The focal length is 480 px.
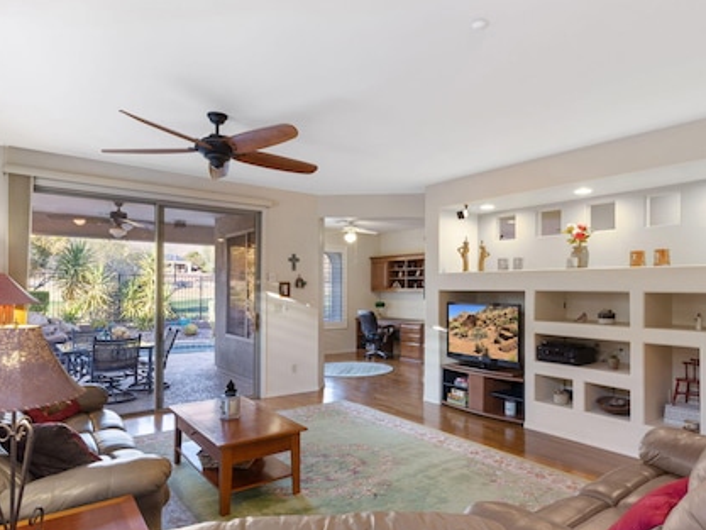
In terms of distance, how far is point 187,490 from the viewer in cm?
324

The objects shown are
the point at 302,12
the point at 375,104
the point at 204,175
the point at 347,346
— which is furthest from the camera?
the point at 347,346

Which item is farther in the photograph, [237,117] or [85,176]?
[85,176]

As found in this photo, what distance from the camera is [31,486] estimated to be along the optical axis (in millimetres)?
1896

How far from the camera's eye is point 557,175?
4339 millimetres

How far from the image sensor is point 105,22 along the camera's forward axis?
2.47 m

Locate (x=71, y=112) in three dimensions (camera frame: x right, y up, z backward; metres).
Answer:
(-2.01, 1.09, -3.69)

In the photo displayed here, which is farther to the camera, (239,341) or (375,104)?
(239,341)

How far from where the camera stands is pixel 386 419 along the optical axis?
4.90 m

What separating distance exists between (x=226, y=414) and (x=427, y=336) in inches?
115

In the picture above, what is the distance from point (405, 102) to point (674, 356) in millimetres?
3188

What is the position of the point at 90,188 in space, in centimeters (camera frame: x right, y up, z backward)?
(-258, 74, -502)

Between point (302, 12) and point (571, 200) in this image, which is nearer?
point (302, 12)

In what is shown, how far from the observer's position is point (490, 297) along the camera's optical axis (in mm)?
5486

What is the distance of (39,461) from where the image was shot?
205 cm

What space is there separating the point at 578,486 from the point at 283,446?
6.76 ft

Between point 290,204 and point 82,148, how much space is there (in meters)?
2.40

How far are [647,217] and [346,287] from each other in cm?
650

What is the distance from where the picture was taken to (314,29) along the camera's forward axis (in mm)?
2417

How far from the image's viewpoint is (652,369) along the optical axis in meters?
3.78

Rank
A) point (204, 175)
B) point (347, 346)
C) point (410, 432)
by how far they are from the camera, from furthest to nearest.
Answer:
point (347, 346)
point (204, 175)
point (410, 432)

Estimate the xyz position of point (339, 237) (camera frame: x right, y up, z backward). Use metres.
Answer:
(-0.25, 0.54, -10.01)

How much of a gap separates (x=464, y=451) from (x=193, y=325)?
339 cm
